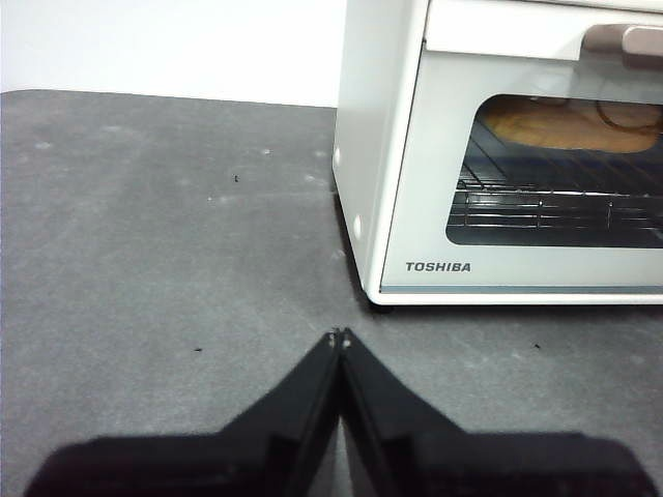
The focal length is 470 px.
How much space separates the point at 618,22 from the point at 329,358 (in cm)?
20.8

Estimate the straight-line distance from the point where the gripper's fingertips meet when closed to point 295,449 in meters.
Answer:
0.053

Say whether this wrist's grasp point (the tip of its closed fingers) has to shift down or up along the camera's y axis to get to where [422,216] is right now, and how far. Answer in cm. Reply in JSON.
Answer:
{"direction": "up", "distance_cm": 4.8}

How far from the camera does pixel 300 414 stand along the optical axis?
84 millimetres

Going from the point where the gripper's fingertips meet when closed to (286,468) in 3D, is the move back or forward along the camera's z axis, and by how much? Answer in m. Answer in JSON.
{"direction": "back", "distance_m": 0.059}

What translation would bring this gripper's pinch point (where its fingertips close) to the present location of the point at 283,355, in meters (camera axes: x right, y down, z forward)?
(-0.035, 0.035, 0.161)

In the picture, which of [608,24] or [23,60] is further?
[23,60]

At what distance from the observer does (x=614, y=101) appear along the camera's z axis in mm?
238

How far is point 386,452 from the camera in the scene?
6.8 centimetres

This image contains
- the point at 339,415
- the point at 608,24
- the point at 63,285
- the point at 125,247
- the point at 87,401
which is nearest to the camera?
the point at 339,415

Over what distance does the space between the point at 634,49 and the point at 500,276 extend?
0.461ft

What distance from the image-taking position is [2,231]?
0.368 metres

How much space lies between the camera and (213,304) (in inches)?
12.47

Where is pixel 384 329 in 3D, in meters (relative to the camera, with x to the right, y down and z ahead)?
(0.030, 0.053, 0.311)

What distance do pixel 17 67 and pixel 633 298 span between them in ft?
2.589

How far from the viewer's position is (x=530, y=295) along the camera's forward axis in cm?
30.2

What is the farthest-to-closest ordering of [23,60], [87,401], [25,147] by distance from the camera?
1. [23,60]
2. [25,147]
3. [87,401]

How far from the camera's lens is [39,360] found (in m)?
0.265

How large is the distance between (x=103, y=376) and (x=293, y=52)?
21.94 inches

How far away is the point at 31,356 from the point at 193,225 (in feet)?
0.536

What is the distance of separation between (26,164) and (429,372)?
0.441 m

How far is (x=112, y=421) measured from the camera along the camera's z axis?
0.237 m

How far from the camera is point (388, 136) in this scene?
240 mm

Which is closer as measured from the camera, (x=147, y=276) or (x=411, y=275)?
(x=411, y=275)

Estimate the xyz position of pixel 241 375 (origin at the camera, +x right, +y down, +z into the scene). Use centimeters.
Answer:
(-5.6, 7.2, 26.9)

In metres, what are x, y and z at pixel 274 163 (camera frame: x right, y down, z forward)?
(-0.073, -0.097, 0.527)

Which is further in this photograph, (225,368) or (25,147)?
(25,147)
